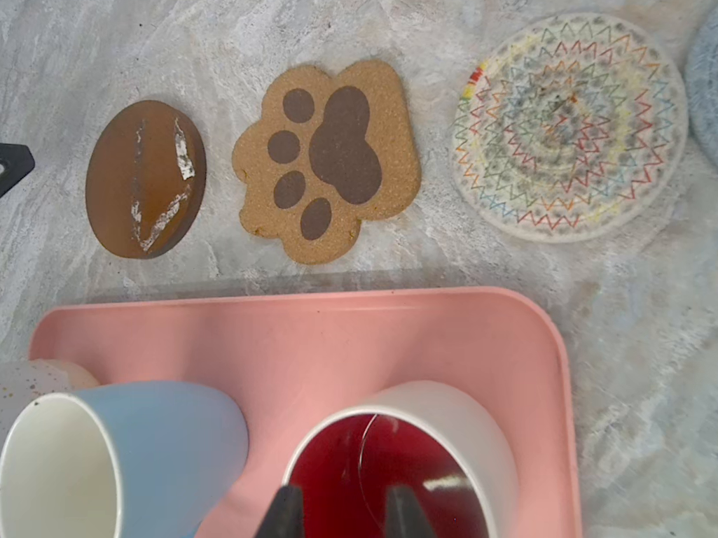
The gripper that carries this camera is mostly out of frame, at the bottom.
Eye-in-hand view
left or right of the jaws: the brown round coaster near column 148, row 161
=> left
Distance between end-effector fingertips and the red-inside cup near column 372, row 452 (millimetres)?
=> 159
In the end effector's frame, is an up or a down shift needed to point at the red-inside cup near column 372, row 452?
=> down
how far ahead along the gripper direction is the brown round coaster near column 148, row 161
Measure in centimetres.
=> 27.4
